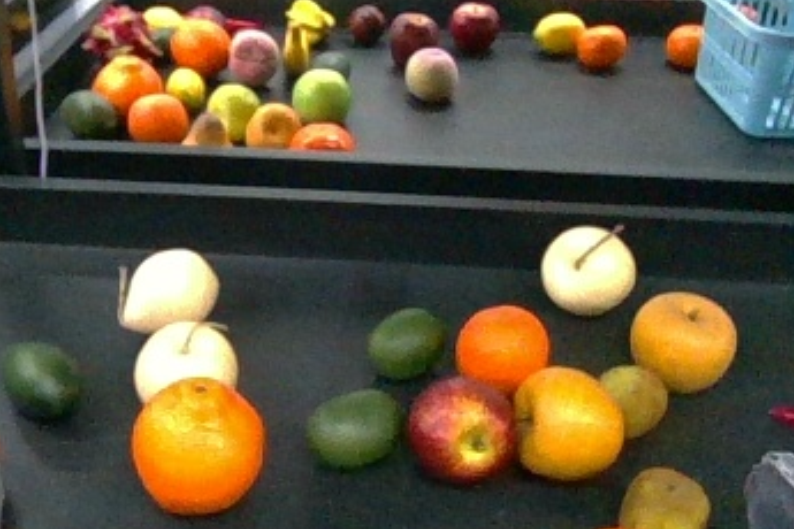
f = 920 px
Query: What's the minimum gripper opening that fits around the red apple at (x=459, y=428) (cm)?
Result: 8.0 centimetres
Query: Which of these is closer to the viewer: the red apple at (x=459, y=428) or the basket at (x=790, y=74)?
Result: the red apple
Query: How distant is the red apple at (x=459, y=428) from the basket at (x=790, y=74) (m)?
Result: 0.895 metres
